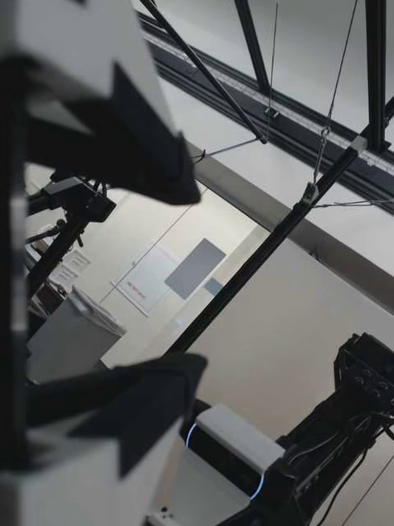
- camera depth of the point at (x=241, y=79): 4.50 m
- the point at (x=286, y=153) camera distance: 4.42 m
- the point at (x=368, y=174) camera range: 4.20 m
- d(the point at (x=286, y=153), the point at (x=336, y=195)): 0.56 m
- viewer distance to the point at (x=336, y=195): 4.26 m
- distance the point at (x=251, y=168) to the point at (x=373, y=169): 0.99 m
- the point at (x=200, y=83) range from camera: 4.73 m
